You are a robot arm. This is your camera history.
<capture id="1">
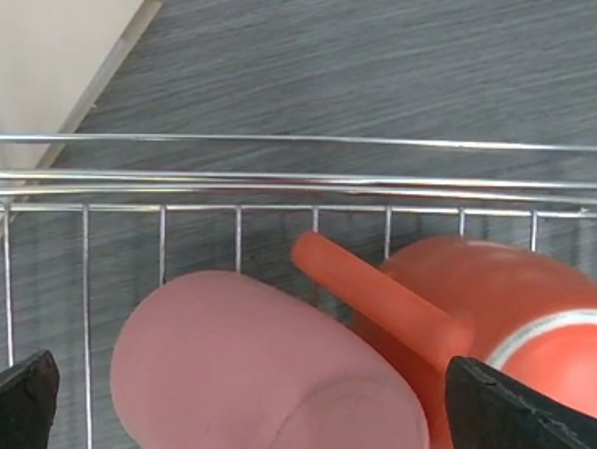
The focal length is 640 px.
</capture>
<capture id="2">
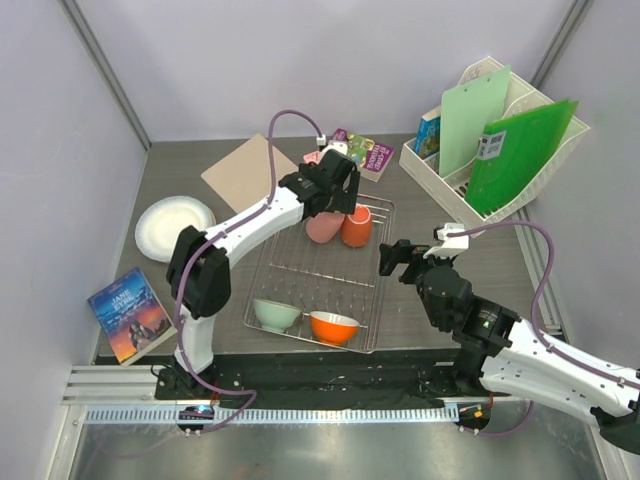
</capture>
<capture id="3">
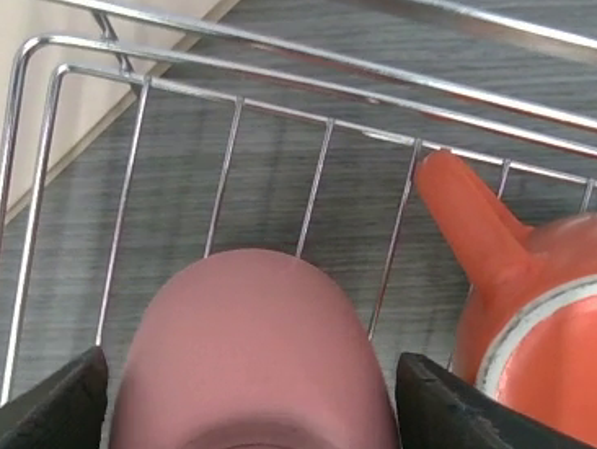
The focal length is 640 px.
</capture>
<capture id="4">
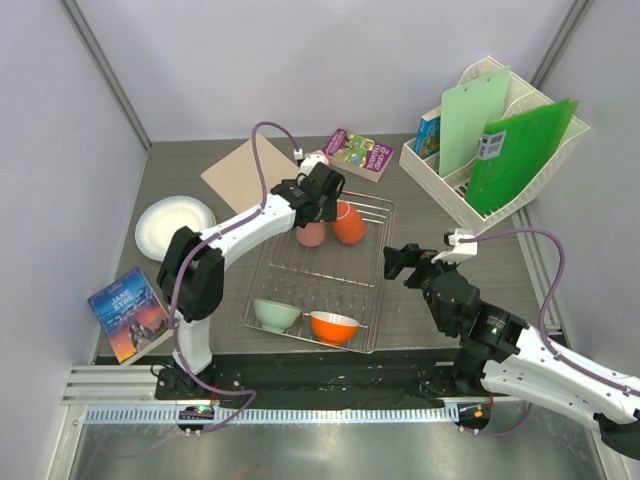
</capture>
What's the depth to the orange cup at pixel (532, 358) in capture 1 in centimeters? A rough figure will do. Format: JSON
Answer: {"answer_cm": 15}
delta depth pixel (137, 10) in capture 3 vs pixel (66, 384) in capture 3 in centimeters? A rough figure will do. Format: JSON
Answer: {"answer_cm": 4}
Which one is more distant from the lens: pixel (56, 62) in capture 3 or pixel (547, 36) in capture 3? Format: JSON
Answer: {"answer": "pixel (56, 62) in capture 3"}
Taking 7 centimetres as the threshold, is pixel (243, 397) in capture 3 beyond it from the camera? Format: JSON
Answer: {"answer": true}
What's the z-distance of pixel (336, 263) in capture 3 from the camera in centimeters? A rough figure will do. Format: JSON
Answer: {"answer_cm": 25}
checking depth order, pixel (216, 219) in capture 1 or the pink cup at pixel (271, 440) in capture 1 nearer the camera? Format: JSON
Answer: {"answer": "pink cup at pixel (271, 440) in capture 1"}
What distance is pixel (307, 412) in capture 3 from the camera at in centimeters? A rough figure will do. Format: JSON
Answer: {"answer_cm": 11}
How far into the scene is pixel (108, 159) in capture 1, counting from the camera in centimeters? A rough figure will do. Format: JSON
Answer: {"answer_cm": 28}
